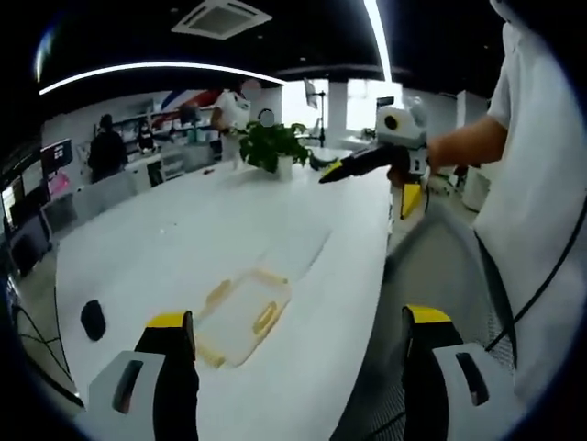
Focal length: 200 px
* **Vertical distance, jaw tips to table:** 17 centimetres.
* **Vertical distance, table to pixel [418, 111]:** 31 centimetres.
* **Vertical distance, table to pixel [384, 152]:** 23 centimetres.
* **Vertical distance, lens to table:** 27 centimetres.
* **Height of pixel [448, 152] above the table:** 26 centimetres.
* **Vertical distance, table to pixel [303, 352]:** 0 centimetres.
